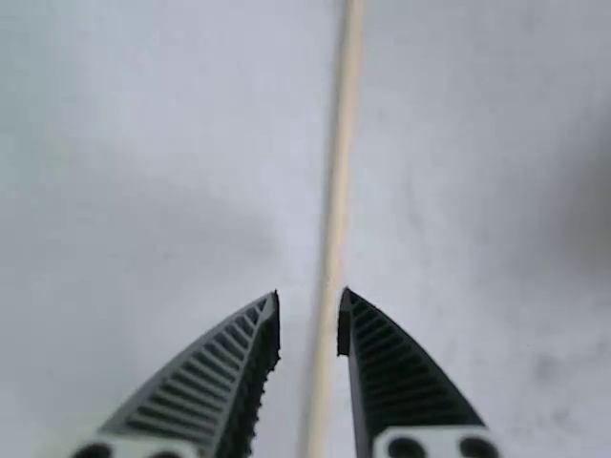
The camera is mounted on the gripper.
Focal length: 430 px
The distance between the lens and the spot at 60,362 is 18.9 centimetres.
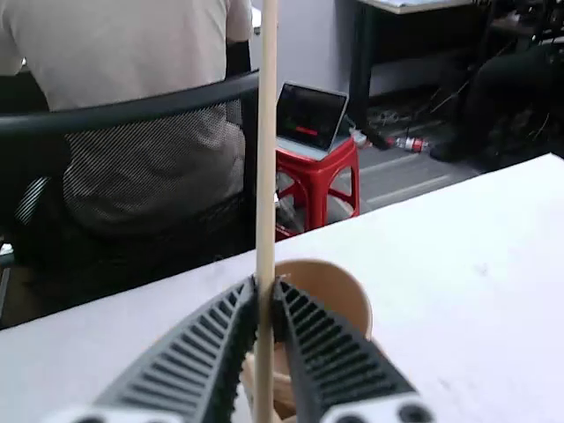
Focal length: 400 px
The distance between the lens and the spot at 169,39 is 55.4 centimetres.
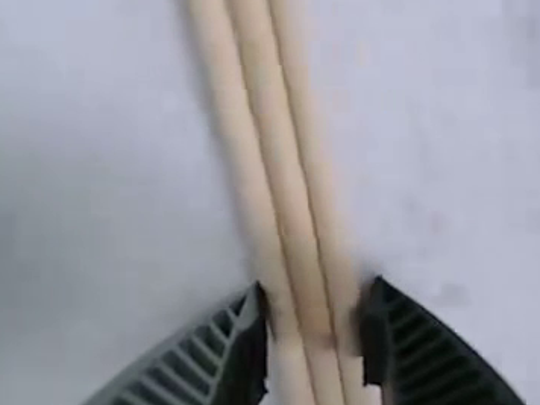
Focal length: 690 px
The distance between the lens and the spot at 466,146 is 12.4 centimetres.
